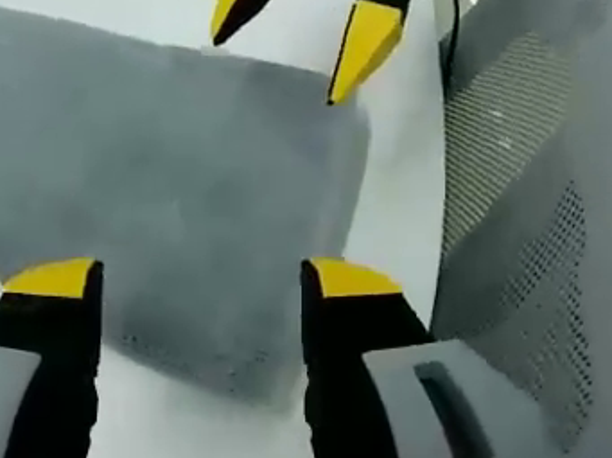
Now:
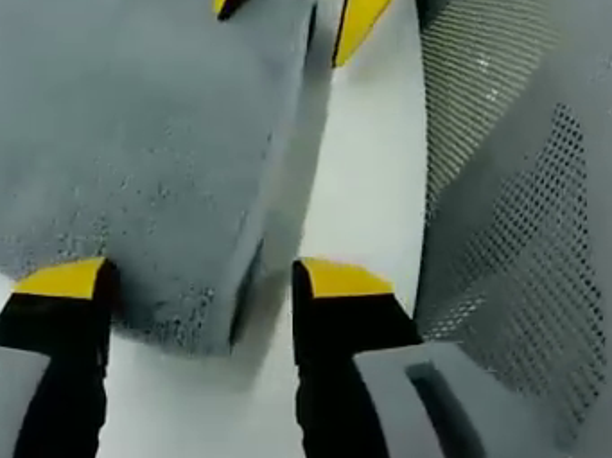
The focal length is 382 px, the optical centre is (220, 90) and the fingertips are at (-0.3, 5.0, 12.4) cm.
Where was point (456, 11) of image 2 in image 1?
[479, 85]
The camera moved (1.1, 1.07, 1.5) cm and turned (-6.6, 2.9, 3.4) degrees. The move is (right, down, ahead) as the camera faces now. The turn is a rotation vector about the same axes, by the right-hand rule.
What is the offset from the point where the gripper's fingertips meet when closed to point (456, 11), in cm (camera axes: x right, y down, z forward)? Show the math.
Same point in image 1: (479, 85)
Lens distortion: too large to triangulate
Depth ≈ 19.1 cm
Right of the camera ≈ 14.0 cm
Down from the camera ≈ -4.7 cm
From the fingertips = (right, down, depth) − fingertips = (14.0, -4.7, 19.1) − (-0.3, 5.0, 12.4) = (14.3, -9.7, 6.7) cm
Would closing now pinch that exact spot? no
